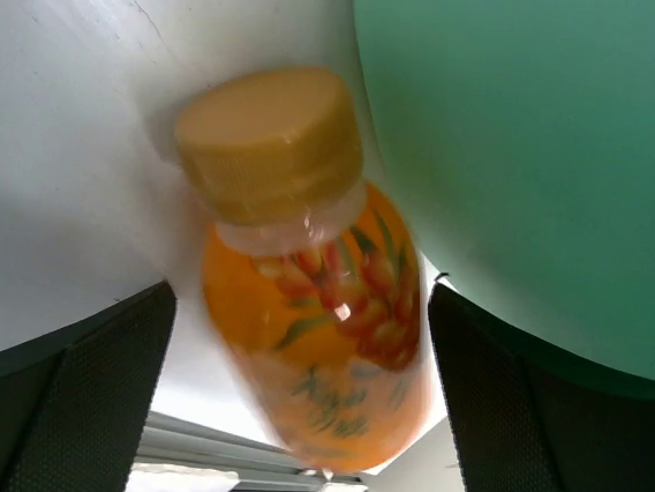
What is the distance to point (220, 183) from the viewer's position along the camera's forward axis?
9.4cm

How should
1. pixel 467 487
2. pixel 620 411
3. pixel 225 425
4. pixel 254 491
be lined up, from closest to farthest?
pixel 620 411 → pixel 467 487 → pixel 225 425 → pixel 254 491

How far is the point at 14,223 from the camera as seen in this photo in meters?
0.100

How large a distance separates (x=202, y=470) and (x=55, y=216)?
0.200 m

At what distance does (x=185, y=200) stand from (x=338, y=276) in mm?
49

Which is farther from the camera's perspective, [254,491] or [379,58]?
[254,491]

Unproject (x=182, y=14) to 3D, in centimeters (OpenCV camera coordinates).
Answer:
(-3.0, -4.8, 9.2)

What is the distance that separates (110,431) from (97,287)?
40mm

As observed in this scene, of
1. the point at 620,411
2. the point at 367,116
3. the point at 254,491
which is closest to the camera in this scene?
the point at 620,411

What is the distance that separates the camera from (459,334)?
0.122 metres

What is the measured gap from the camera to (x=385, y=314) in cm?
11.4

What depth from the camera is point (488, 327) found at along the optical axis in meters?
0.107

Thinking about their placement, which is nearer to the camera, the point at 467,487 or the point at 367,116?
the point at 467,487

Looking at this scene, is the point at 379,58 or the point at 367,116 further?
the point at 367,116

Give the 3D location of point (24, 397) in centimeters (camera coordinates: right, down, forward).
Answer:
(-5.2, 2.6, 7.6)

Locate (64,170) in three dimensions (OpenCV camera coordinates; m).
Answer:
(-0.059, -0.017, 0.099)

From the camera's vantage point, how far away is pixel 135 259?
0.127m

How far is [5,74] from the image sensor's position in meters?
0.081

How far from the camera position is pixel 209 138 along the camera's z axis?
0.092m

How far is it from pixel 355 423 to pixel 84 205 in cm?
9.2

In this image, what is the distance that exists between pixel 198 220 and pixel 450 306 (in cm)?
7.7

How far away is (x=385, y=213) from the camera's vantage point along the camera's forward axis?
0.118 meters

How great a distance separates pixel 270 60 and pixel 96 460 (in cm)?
10.2
